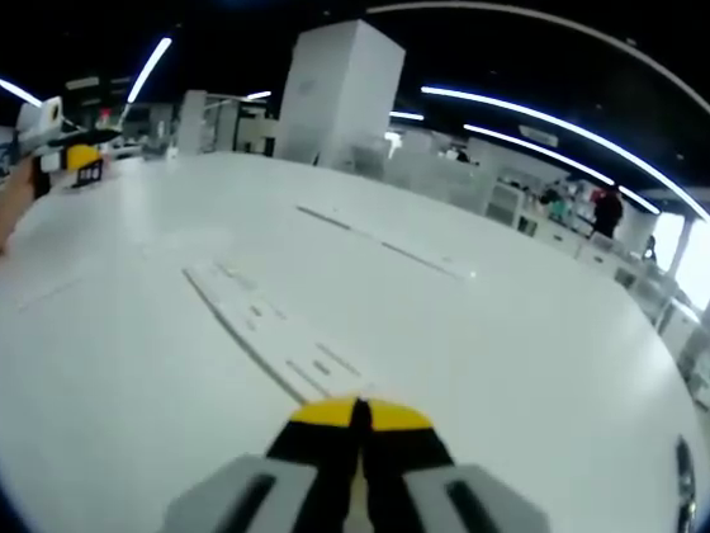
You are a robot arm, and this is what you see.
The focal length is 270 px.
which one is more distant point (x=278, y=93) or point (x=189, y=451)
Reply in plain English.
Between point (x=278, y=93) and point (x=189, y=451), the one lying at greater depth is point (x=278, y=93).

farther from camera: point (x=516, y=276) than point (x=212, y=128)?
no

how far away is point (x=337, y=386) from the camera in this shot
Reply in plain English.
Measured from the camera, point (x=337, y=386) is 13.2 centimeters away.

